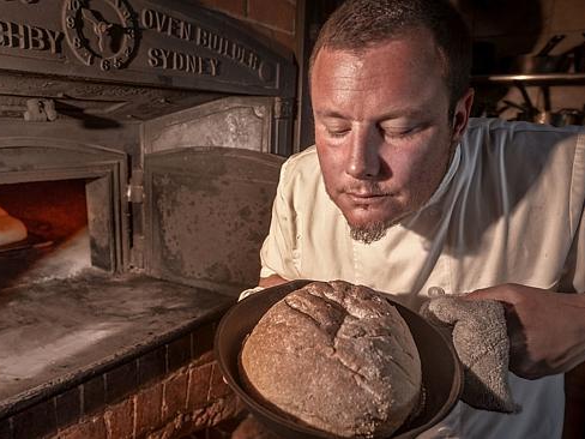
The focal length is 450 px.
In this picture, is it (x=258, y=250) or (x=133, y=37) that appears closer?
(x=133, y=37)

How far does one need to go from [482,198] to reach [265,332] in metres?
0.75

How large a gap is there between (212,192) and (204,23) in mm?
704

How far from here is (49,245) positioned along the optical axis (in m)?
2.58

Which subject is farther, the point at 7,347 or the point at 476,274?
the point at 7,347

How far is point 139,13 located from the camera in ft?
5.10

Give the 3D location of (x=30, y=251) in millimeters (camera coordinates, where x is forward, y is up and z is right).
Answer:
(2470, -182, -1502)

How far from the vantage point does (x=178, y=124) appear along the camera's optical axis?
7.32 ft

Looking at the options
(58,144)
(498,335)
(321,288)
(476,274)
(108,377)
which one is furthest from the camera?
(58,144)

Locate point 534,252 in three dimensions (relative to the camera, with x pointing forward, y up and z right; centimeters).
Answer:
(122, -9, 63)

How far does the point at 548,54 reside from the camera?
3466 millimetres

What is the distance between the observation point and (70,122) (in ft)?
6.29

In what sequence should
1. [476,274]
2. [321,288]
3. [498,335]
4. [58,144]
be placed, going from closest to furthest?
[498,335] → [321,288] → [476,274] → [58,144]

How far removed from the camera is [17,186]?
2583 millimetres

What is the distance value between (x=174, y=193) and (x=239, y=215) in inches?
14.7

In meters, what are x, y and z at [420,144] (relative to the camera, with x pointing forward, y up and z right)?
(0.94, 0.15, 0.26)

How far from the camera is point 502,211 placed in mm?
1221

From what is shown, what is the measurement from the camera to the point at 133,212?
226 cm

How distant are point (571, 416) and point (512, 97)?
242 cm

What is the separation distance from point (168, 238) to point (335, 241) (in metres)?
1.11

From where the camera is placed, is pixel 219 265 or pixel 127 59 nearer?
pixel 127 59

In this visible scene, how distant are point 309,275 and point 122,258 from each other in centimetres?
127

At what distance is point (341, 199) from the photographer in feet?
3.34
